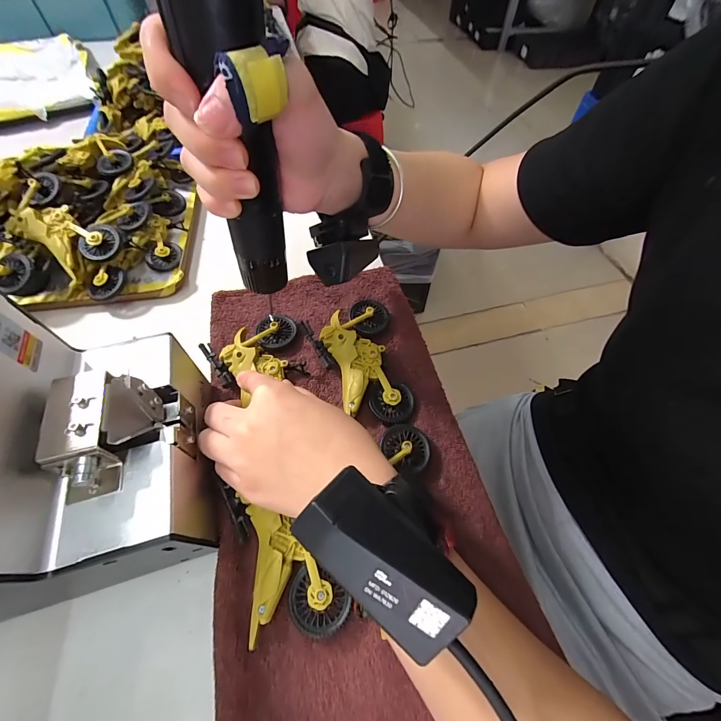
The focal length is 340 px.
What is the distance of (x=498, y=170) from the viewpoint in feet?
1.020

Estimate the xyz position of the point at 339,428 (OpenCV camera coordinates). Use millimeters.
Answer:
(-12, 39, 195)

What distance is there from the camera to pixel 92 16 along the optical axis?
664 mm

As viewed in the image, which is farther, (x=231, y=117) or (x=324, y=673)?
(x=324, y=673)

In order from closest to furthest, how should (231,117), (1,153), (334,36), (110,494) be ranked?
(231,117), (110,494), (1,153), (334,36)

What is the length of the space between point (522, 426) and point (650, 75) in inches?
12.74

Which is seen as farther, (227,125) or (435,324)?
(435,324)

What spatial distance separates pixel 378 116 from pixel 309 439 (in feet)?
4.419

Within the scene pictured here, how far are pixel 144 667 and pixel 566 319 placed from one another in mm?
1422

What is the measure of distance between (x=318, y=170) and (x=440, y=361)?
1066 mm

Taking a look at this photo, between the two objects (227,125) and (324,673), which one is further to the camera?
(324,673)

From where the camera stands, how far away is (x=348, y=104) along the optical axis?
3.512 ft

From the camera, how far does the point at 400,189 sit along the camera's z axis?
0.259 meters

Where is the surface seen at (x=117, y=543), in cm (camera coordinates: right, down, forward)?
(-11.2, 8.5, 15.5)

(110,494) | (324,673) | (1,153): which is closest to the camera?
(110,494)

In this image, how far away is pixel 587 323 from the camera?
48.56 inches

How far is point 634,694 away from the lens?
0.293m

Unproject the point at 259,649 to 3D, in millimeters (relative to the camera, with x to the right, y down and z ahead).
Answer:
(-57, 165, 191)

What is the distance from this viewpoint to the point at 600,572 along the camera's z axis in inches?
11.89

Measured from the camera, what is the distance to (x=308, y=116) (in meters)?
0.164

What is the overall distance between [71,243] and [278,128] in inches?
10.46

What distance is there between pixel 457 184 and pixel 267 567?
12.98 inches

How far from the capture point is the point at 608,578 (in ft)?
0.978
